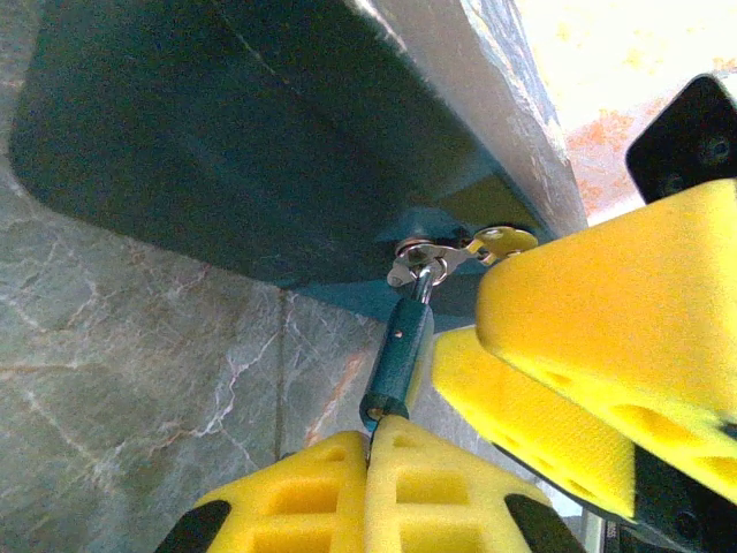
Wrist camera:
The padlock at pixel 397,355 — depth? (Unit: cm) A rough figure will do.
10 centimeters.

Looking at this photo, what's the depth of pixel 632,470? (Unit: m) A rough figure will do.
0.12 meters.

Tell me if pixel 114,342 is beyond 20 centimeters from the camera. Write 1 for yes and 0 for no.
0

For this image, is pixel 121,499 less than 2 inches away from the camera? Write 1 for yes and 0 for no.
0

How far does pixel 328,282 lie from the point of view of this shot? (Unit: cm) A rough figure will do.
13 centimeters.

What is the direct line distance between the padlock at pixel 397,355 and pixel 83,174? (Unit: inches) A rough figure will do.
3 inches.

